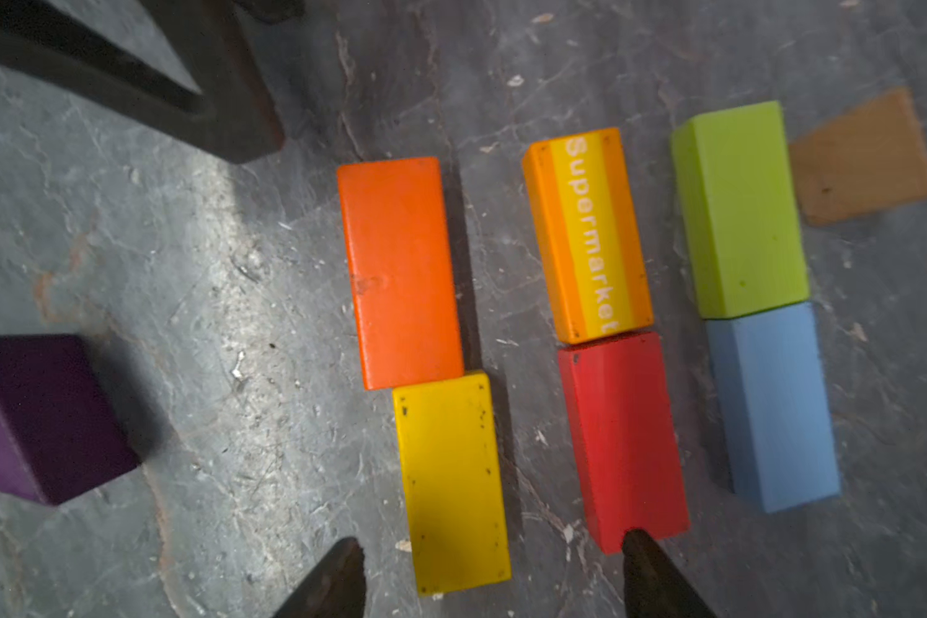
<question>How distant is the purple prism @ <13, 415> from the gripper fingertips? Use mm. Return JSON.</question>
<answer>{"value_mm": 120}</answer>
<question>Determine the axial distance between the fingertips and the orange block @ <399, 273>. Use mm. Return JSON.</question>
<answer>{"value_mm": 51}</answer>
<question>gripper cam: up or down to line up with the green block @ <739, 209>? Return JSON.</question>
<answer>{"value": "up"}</answer>
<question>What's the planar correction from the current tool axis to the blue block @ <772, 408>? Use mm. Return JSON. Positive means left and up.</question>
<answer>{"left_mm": -90, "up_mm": 8}</answer>
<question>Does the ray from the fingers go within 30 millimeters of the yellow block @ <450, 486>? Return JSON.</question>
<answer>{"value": true}</answer>
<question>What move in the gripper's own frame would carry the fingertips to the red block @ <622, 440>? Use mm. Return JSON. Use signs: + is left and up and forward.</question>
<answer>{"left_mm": -40, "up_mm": 4, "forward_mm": 39}</answer>
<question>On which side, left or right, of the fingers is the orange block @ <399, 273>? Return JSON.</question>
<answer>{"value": "left"}</answer>
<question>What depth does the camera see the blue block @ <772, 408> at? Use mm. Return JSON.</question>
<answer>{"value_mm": 134}</answer>
